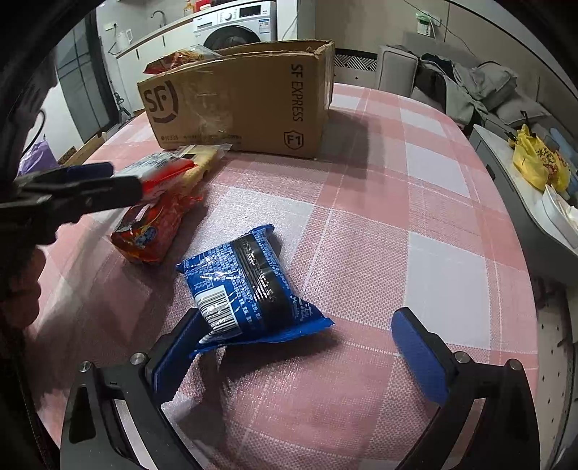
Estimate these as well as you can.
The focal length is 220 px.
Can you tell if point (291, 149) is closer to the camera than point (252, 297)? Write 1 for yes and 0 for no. 0
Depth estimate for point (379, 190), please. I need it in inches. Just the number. 7.5
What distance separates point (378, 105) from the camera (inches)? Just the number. 13.3
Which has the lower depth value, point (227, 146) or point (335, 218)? point (335, 218)
